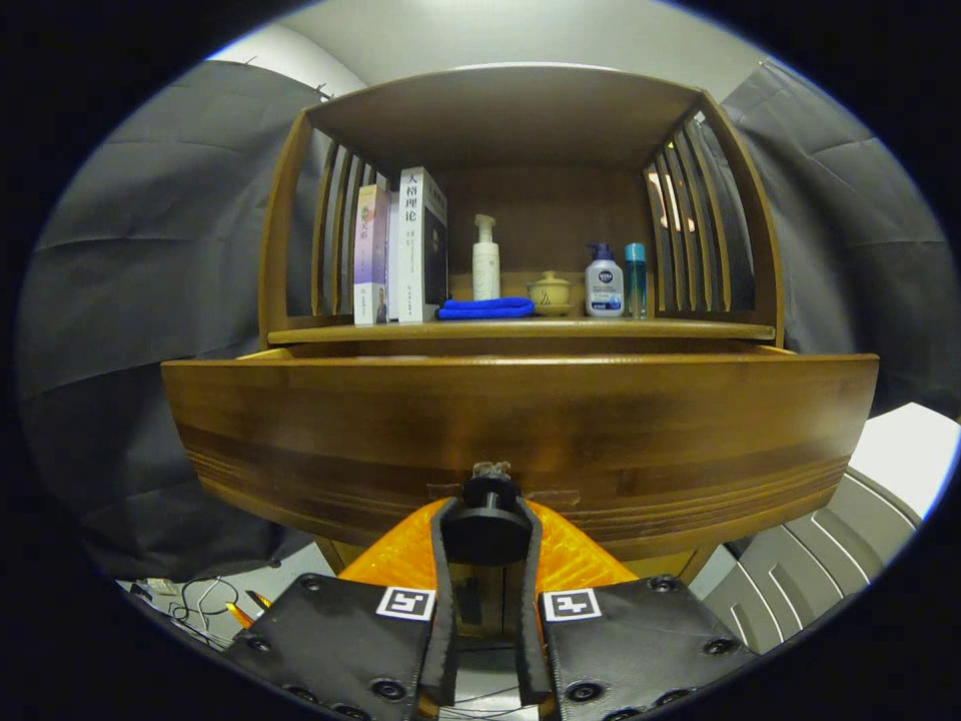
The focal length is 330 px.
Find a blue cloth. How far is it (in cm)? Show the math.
Location: (508, 306)
Opposite edges: (438, 310), (533, 306)
Apparent span = √((533 - 438)² + (310 - 306)²) = 95 px
Real span ≈ 13.5 cm
Distance from the camera = focal length · real span / apparent span = 330 · 13.5 / 95 = 46.9 cm
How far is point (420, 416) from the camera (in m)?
0.152
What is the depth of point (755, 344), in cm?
24.4
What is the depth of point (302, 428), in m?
0.164
